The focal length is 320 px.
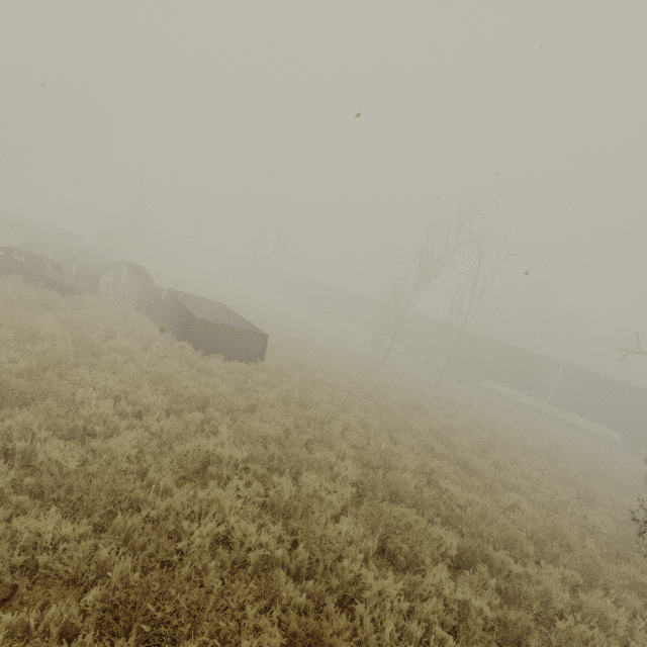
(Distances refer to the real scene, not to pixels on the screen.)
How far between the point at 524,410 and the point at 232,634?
29597 mm

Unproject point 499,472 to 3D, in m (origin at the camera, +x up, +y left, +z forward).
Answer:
(-4.47, -5.29, 9.70)

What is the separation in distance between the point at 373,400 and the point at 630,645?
30.1 feet

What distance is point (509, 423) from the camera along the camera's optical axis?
18594 millimetres

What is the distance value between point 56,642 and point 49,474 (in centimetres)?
213

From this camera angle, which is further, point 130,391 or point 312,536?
point 130,391

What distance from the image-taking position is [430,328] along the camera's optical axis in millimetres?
34344

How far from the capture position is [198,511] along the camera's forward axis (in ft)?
14.6

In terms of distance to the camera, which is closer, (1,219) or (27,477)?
(27,477)

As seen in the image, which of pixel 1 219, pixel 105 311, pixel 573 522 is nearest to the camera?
pixel 573 522

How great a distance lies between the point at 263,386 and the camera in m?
10.0

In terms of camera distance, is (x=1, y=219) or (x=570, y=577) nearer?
(x=570, y=577)

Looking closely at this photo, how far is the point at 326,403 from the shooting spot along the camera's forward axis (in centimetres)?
996

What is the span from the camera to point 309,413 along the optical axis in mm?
8578

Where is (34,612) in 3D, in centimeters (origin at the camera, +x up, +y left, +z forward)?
(-244, 244, 274)

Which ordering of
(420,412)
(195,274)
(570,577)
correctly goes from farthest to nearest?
1. (195,274)
2. (420,412)
3. (570,577)

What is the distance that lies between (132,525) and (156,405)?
10.5ft
